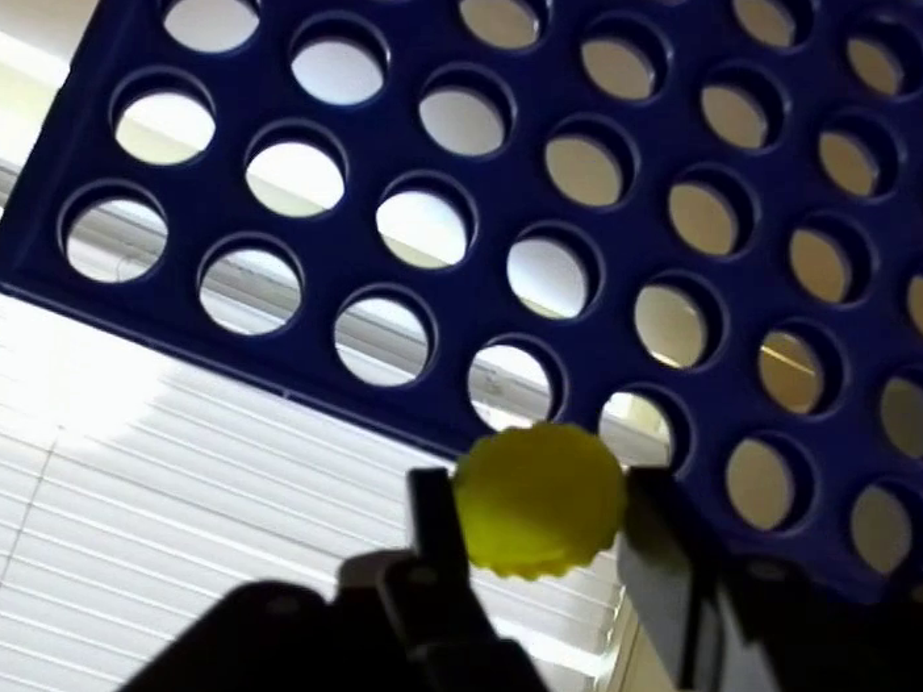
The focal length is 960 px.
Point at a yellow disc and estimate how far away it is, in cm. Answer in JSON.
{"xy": [537, 479], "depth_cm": 16.3}
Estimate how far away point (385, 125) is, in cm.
24.4
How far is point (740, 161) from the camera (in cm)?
25.7
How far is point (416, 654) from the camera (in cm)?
10.5
